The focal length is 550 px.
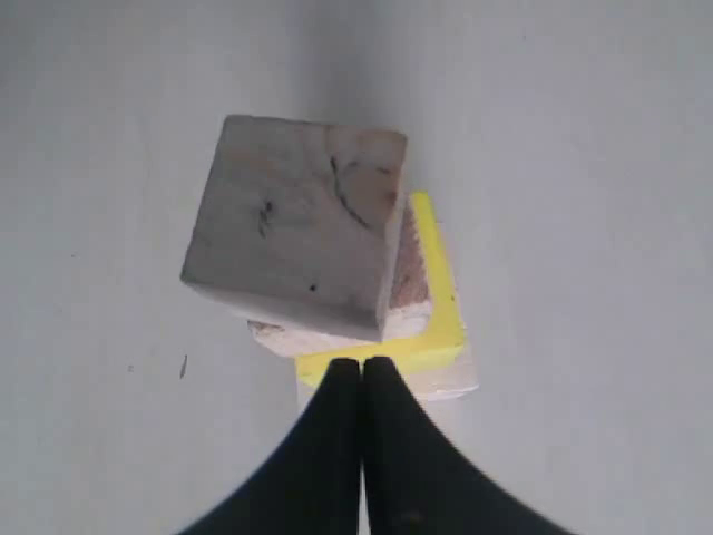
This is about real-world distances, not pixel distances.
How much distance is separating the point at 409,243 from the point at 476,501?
0.087 metres

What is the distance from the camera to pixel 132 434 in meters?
0.326

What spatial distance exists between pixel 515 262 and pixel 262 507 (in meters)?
0.301

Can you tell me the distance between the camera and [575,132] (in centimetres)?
37.1

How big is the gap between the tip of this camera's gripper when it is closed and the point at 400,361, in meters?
0.079

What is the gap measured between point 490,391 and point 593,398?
0.057 m

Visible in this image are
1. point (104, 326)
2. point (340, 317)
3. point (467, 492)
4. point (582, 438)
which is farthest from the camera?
point (104, 326)

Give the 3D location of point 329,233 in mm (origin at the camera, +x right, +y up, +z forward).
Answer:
(-5, 3, 111)

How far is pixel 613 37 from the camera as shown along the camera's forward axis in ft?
1.287

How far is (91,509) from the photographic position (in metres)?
0.314

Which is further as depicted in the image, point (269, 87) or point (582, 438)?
point (269, 87)

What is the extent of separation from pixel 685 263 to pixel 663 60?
0.481 ft

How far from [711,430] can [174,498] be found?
303mm

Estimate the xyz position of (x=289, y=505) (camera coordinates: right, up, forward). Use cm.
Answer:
(-0.8, -3.1, 6.7)

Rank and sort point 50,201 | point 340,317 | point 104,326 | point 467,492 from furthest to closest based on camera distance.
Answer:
point 50,201, point 104,326, point 340,317, point 467,492

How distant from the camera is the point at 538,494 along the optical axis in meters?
0.303

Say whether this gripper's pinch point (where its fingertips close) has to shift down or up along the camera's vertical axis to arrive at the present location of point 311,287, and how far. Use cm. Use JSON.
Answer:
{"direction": "up", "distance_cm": 2.6}

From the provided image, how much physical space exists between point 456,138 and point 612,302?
144mm

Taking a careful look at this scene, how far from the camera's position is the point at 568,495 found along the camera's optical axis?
302 millimetres

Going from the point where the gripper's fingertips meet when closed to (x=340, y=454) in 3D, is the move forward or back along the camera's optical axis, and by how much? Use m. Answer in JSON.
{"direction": "back", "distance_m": 0.040}

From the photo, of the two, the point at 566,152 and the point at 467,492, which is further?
the point at 566,152

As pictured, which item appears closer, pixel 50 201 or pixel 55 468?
pixel 55 468

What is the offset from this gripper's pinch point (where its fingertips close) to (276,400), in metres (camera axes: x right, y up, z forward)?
(-0.048, -0.057, 0.207)

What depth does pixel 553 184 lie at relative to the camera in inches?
14.18

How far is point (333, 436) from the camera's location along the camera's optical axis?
0.085m

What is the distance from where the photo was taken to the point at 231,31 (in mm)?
416

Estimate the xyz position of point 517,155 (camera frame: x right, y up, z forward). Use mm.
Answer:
(109, 61, 368)
